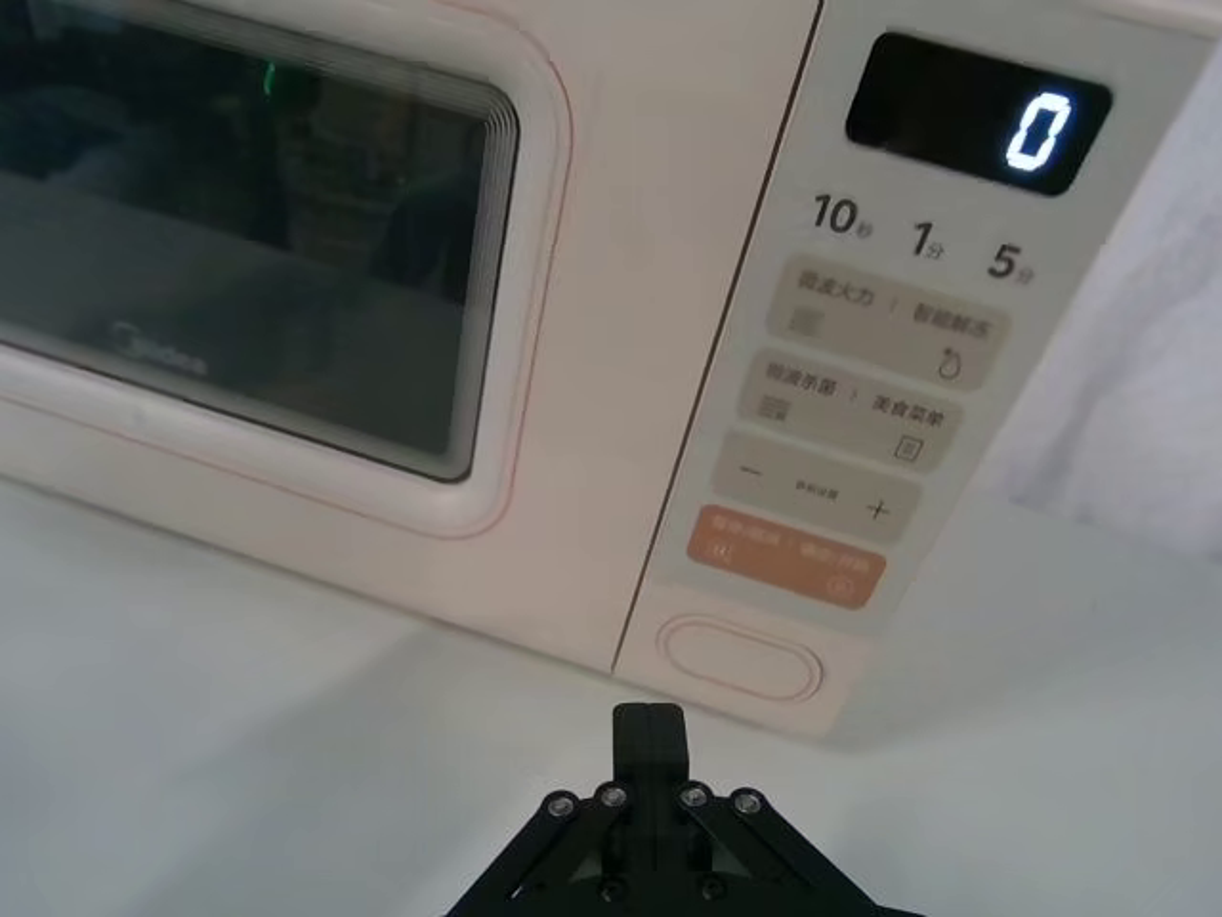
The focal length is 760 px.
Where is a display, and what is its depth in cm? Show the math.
Pixel: (978, 113)
Edge pixels: (859, 84), (1090, 144)
Apparent span = sqrt((1090 - 859)^2 + (144 - 84)^2) = 239 px
Real span ≈ 5.2 cm
Distance = focal length * real span / apparent span = 760 * 5.2 / 239 = 16.5 cm
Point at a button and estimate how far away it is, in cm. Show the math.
Pixel: (741, 661)
Edge pixels: (661, 632), (818, 686)
Apparent span = sqrt((818 - 661)^2 + (686 - 632)^2) = 166 px
Real span ≈ 5.7 cm
Distance = focal length * real span / apparent span = 760 * 5.7 / 166 = 26.1 cm
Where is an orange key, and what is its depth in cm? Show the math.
Pixel: (793, 556)
Edge pixels: (693, 528), (875, 586)
Apparent span = sqrt((875 - 693)^2 + (586 - 528)^2) = 191 px
Real span ≈ 5.9 cm
Distance = focal length * real span / apparent span = 760 * 5.9 / 191 = 23.5 cm
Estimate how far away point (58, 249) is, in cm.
24.9
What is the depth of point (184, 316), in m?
0.25
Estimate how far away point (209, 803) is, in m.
0.22
